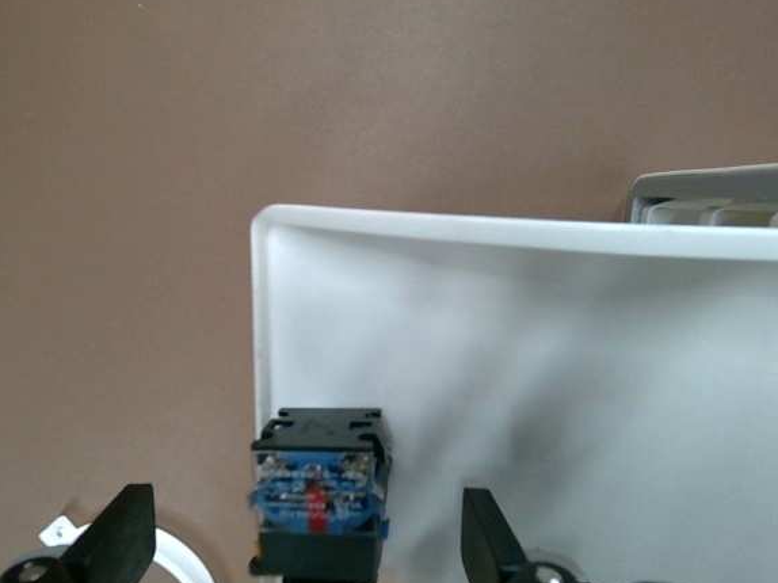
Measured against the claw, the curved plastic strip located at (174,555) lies left.
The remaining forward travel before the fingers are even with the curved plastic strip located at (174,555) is 25.0 cm.
